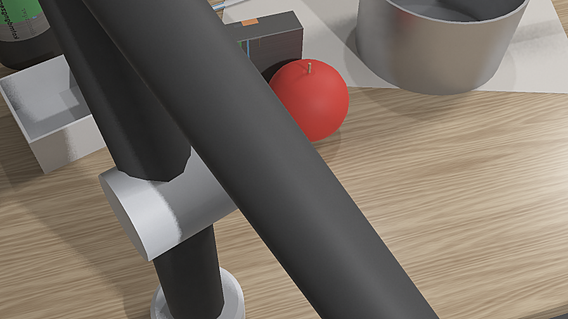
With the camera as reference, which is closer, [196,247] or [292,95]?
[196,247]

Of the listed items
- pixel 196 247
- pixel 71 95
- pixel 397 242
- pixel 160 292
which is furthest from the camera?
pixel 71 95

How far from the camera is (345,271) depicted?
0.715 feet

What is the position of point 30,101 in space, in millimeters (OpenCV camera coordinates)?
(-256, -59, 573)

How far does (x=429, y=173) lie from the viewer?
1.753 ft

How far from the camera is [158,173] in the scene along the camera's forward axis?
10.86 inches

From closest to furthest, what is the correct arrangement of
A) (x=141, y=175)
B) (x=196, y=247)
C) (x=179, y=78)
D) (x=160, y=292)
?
1. (x=179, y=78)
2. (x=141, y=175)
3. (x=196, y=247)
4. (x=160, y=292)

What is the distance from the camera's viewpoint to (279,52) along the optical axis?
0.538 meters

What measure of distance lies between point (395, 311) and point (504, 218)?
0.322 m

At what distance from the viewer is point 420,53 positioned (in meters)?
0.558

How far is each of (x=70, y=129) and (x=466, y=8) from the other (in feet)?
1.542

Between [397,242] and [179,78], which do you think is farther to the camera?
[397,242]

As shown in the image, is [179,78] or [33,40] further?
[33,40]

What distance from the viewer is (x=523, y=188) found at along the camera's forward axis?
1.722ft

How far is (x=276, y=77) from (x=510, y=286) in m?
0.269

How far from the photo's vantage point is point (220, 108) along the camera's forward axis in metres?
0.211

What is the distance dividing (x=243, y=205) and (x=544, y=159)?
16.56 inches

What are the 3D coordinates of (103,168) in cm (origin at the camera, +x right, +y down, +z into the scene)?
(-16.9, 0.8, 53.0)

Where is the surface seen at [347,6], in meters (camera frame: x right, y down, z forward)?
(0.077, -0.186, 0.690)

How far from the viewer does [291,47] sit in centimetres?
53.8

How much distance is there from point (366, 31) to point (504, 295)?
0.295 metres

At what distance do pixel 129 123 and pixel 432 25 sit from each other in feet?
1.168

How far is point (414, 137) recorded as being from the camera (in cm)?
56.2
